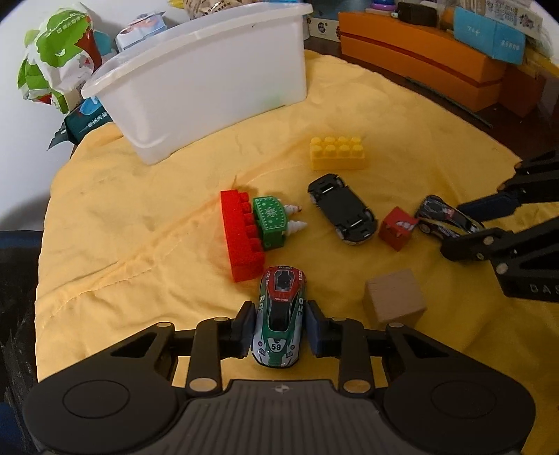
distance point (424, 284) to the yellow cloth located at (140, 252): 22.3 cm.
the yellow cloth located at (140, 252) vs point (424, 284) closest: Point (424, 284).
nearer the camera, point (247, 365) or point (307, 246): Point (247, 365).
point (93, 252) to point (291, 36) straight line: 31.1 cm.
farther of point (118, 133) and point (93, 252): Point (118, 133).
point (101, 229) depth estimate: 23.2 cm.
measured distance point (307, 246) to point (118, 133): 36.1 cm.
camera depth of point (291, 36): 21.5 cm.
